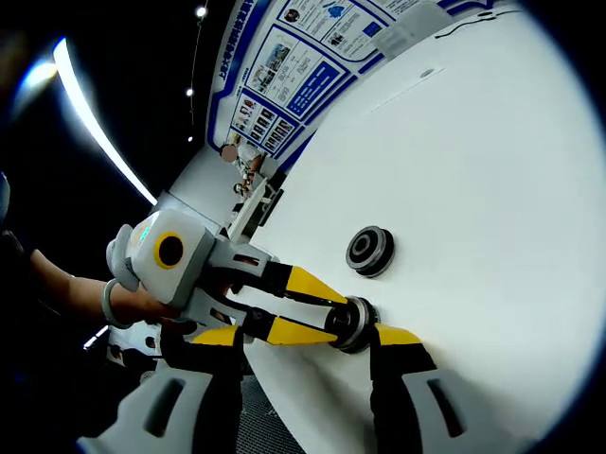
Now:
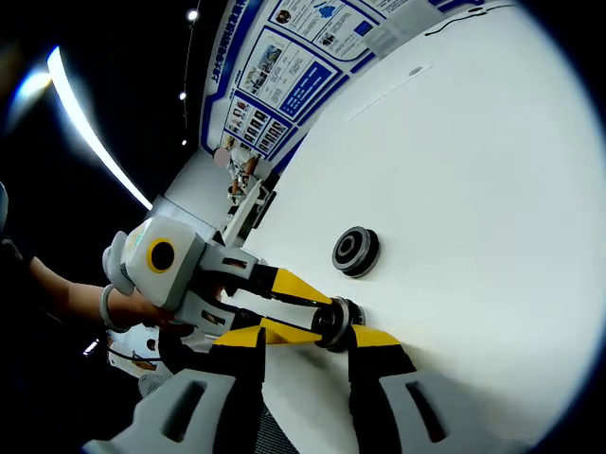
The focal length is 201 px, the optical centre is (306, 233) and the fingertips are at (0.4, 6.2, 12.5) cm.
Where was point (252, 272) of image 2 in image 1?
[264, 270]
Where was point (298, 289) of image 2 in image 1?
[314, 288]
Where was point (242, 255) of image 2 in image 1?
[254, 252]
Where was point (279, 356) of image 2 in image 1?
[287, 356]
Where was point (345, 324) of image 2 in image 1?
[362, 324]
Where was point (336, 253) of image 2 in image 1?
[350, 251]
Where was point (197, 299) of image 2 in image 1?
[205, 296]
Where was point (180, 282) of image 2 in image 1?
[188, 278]
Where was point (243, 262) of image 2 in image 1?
[255, 259]
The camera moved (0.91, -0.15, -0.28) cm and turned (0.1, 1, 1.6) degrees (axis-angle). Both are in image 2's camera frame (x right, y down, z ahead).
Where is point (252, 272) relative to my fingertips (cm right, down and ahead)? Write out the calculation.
In image 1: (264, 270)
Lens distortion: too large to triangulate
Depth ≈ 15.7 cm
Right of the camera ≈ -4.4 cm
Down from the camera ≈ 3.2 cm
From the fingertips = (right, down, depth) - fingertips = (-4.4, 3.2, 15.7) - (0.4, 6.2, 12.5) = (-4.8, -3.0, 3.2) cm
Would closing now pinch that exact spot? no
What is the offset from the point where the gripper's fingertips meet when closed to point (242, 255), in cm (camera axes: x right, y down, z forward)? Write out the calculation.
In image 1: (254, 252)
Lens distortion: small
With the camera's turn undone = (254, 252) rotated by (-0.1, -1, -1.6) degrees = (251, 254)
Parallax in x = 251 - 242 = 9 px, too small to triangulate
Depth ≈ 16.7 cm
Right of the camera ≈ -5.5 cm
Down from the camera ≈ 1.9 cm
From the fingertips = (right, down, depth) - fingertips = (-5.5, 1.9, 16.7) - (0.4, 6.2, 12.5) = (-5.9, -4.3, 4.2) cm
Would closing now pinch that exact spot? no
